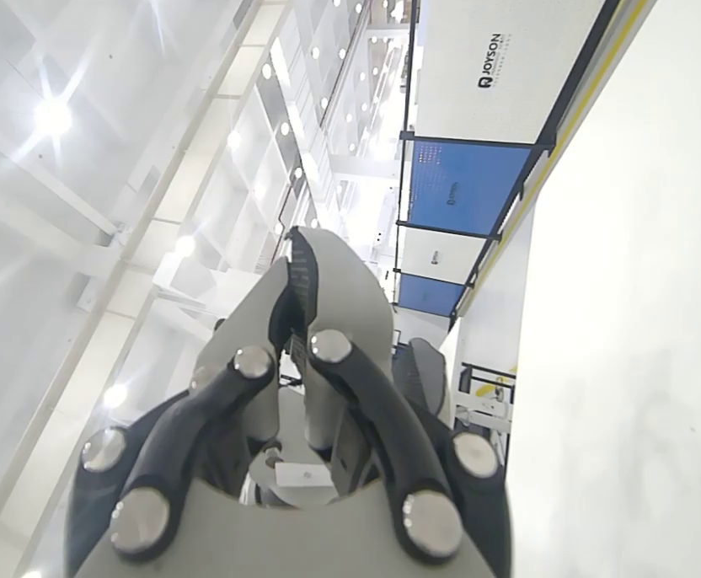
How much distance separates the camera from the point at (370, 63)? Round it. About 9.3 m.
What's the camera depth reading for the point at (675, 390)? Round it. About 0.3 m.
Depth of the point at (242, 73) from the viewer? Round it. About 7.5 m.
